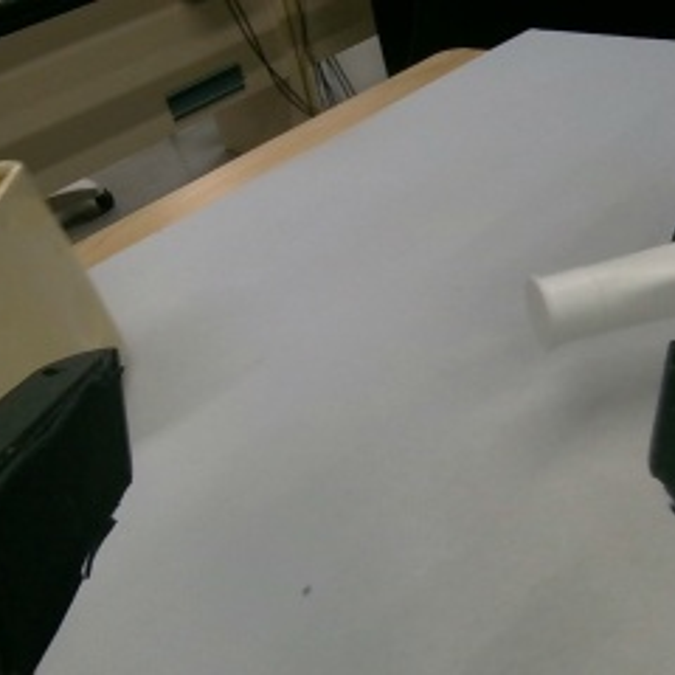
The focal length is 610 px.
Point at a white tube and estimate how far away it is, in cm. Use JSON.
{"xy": [634, 288], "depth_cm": 20.0}
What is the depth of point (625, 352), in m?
0.246
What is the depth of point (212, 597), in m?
0.207
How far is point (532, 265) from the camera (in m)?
0.302
